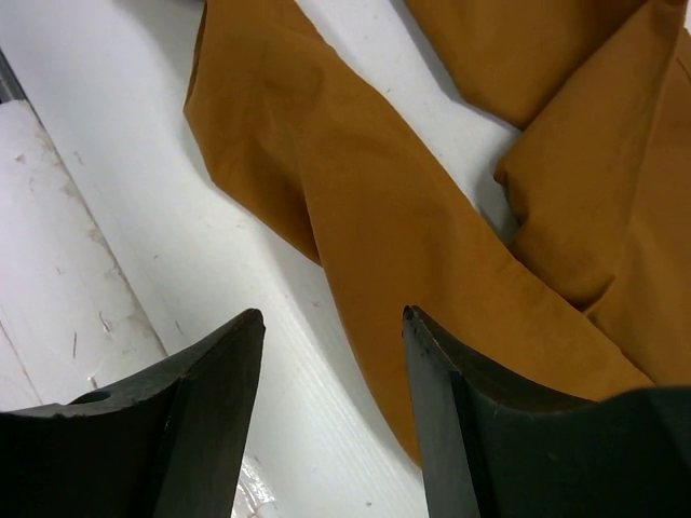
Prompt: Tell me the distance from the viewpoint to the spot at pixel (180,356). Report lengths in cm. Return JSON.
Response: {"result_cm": 9.9}

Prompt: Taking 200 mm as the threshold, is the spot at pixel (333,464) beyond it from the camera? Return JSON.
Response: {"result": true}

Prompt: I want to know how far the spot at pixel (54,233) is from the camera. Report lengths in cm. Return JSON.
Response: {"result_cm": 32.5}

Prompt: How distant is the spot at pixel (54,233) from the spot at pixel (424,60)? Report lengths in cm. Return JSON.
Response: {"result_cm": 32.2}

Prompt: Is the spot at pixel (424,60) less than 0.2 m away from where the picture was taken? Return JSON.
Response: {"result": false}

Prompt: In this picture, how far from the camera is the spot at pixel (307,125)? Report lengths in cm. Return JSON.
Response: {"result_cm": 21.2}

